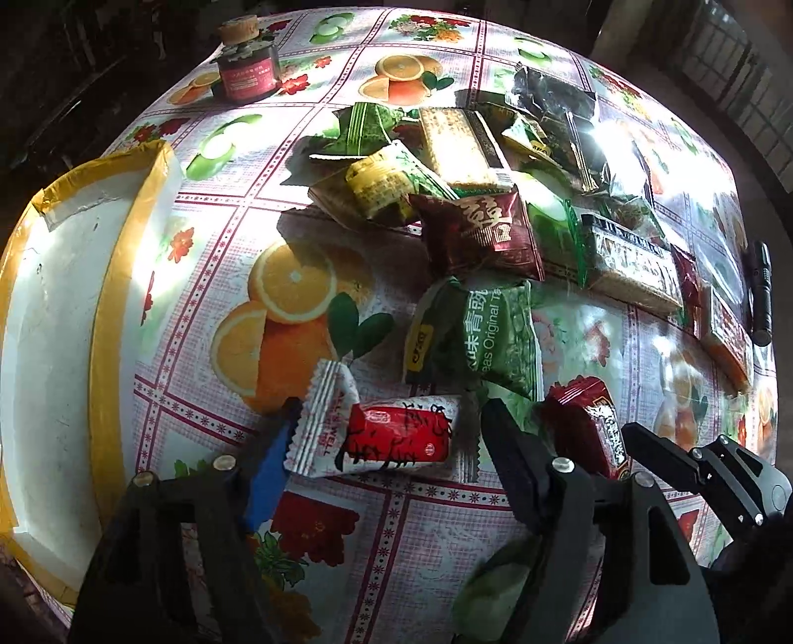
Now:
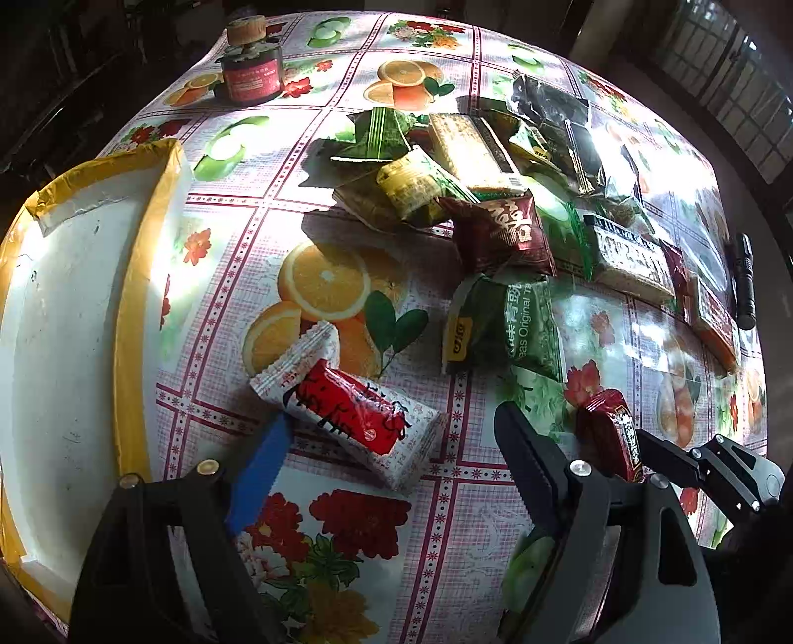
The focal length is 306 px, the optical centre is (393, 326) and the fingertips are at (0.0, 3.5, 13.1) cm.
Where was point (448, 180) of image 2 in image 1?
[426, 176]
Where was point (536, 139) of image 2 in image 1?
[535, 133]
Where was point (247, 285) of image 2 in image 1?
[220, 284]
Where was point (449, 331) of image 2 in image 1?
[411, 338]
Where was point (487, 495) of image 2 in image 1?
[442, 515]
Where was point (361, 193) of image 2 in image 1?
[332, 191]
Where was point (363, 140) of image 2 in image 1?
[342, 136]
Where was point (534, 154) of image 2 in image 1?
[532, 149]
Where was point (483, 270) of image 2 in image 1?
[455, 273]
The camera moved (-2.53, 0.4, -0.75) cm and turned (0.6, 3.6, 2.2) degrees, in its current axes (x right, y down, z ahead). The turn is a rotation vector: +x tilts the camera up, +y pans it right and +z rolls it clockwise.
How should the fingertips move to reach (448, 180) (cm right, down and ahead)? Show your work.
Match in image 1: (426, 176)
Lens distortion: small
Without the rotation = (426, 176) rotated by (-0.6, -3.6, -2.2) degrees = (401, 180)
Parallax in x = 401 - 448 = -47 px
Pixels from centre = 401 - 393 = 8 px
Depth = (focal length * move right - pixels from centre * move ahead) / parallax = (306 * (-2.53) - 8 * (-0.75)) / (-47) = (-774.18 - (-6)) / (-47) = -768.18 / (-47) = 16.3 cm
Right of the camera: about 3.2 cm
Down from the camera: about -8.6 cm
Offset = (right, down, depth) - fingertips = (3.2, -8.6, 16.3) - (0.0, 3.5, 13.1) = (3.2, -12.1, 3.2) cm
If I closed now, would that point be between the fingertips? no
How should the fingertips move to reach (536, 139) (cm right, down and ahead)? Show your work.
Match in image 1: (535, 133)
Lens distortion: too large to triangulate
Depth by eye: about 18.3 cm
Right of the camera: about 11.0 cm
Down from the camera: about -14.3 cm
Offset = (right, down, depth) - fingertips = (11.0, -14.3, 18.3) - (0.0, 3.5, 13.1) = (11.0, -17.8, 5.2) cm
If I closed now, would that point be between the fingertips? no
